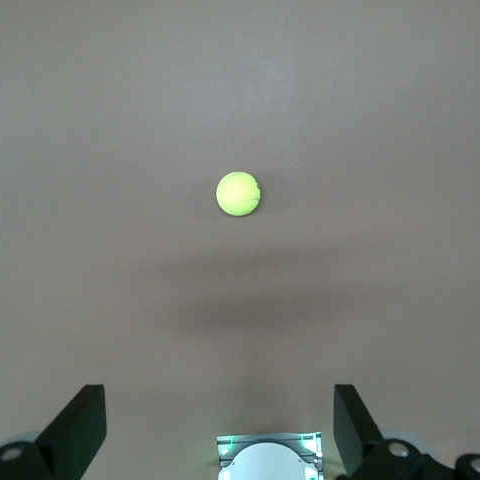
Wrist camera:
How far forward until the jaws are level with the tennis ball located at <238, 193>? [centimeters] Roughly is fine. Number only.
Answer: 42
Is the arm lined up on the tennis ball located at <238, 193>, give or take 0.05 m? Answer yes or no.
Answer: no
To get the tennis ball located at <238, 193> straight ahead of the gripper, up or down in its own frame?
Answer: up
